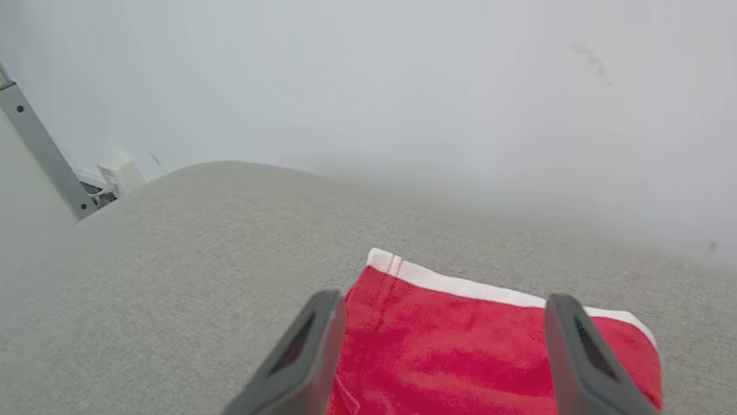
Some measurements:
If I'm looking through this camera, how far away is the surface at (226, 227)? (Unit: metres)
0.502 metres.
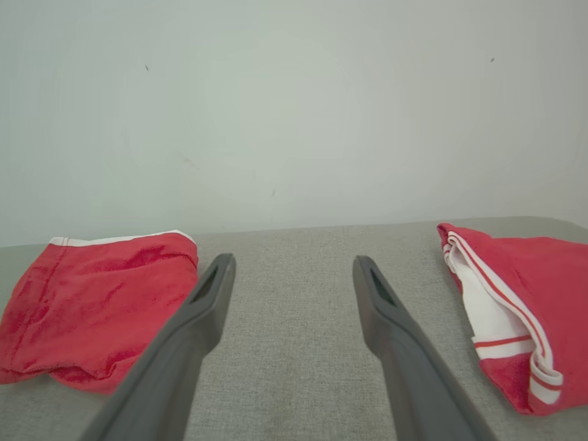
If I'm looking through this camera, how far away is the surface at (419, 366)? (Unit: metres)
0.065 metres.
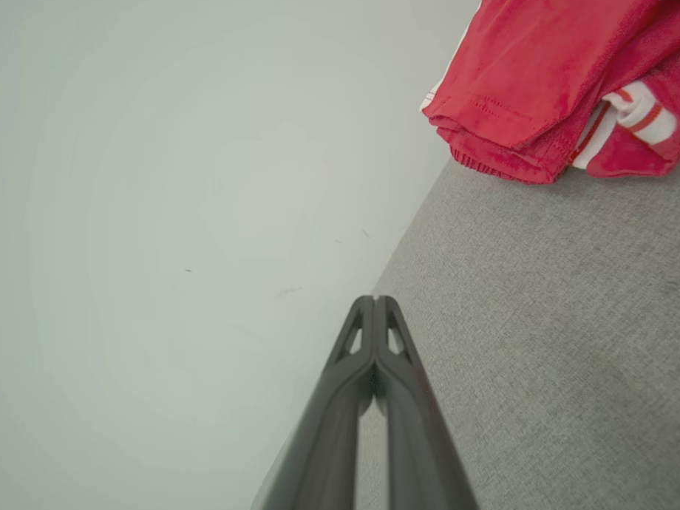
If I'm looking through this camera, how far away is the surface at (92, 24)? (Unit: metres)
0.512 metres.
